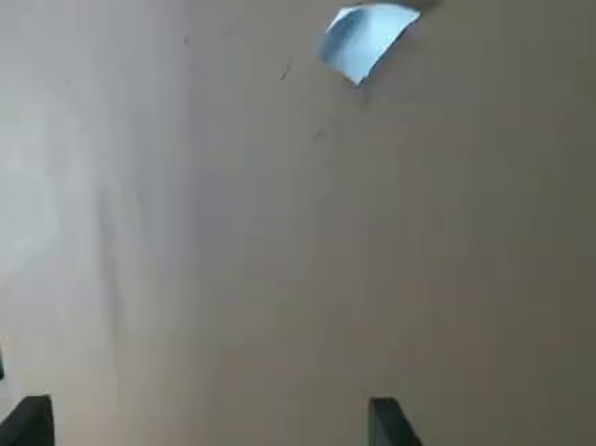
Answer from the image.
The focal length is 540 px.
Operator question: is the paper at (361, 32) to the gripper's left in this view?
no
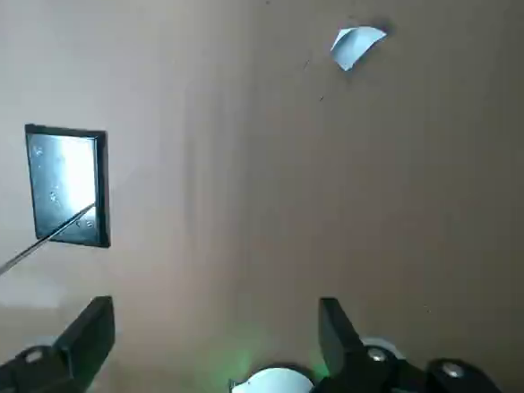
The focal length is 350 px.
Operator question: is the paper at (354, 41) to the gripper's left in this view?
no
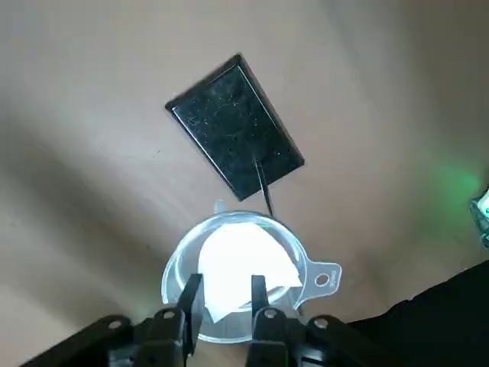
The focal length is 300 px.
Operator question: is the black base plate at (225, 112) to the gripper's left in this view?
yes
